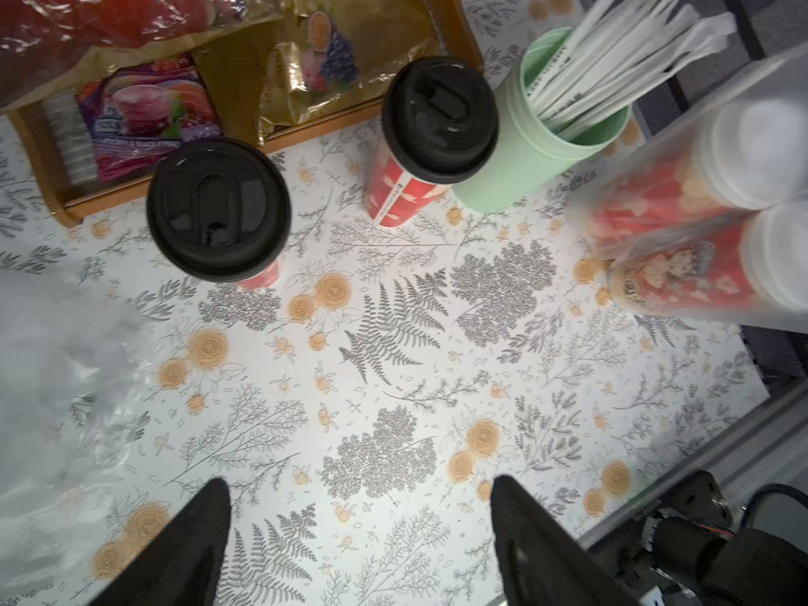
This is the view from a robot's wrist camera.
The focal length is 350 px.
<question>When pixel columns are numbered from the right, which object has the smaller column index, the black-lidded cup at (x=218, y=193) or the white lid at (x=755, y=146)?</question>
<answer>the white lid</answer>
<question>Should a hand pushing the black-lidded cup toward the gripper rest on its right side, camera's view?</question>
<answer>no</answer>
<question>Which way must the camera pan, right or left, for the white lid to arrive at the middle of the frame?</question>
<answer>right</answer>
